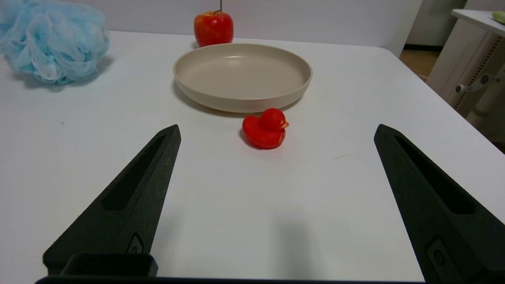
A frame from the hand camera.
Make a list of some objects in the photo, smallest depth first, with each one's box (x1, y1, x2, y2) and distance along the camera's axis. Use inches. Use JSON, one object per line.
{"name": "red rubber duck", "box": [242, 108, 289, 149], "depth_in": 11.0}
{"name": "blue mesh bath sponge", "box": [0, 0, 109, 84], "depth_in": 13.0}
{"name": "beige plate", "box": [173, 43, 312, 113], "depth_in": 16.9}
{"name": "red apple", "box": [194, 11, 233, 47], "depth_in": 19.1}

